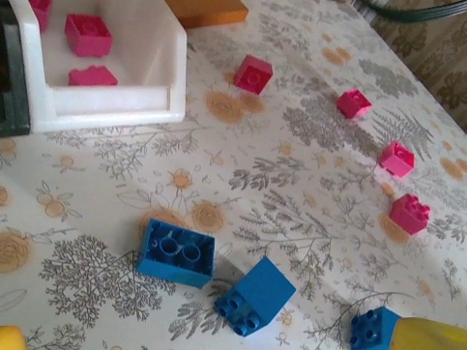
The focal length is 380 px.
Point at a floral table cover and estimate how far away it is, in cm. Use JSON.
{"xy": [63, 214], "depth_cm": 25.3}
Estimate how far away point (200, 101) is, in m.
0.38
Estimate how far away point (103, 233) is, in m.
0.26
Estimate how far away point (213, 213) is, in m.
0.31
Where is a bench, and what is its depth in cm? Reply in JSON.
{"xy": [34, 280], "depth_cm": 22.2}
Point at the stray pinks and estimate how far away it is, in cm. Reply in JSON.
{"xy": [397, 158], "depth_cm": 43.7}
